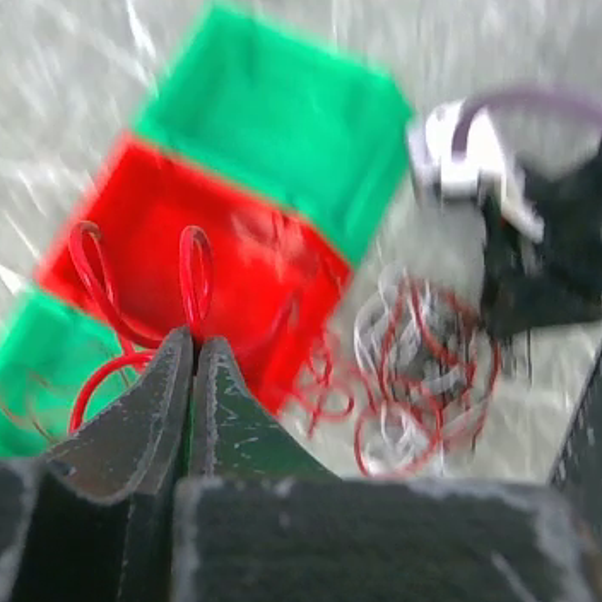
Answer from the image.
<question>I need the length of the green plastic bin located at column 293, row 120.
A) 17.9 cm
B) 11.1 cm</question>
<answer>A</answer>
<question>What's the distance to the red plastic bin located at column 271, row 257 from the camera position?
A) 28.9 cm
B) 50.6 cm
C) 16.5 cm
D) 9.4 cm</question>
<answer>B</answer>
<question>Checking: how far is the green plastic bin located at column 293, row 120 from my camera right now?
A) 53.9 cm
B) 87.4 cm</question>
<answer>A</answer>
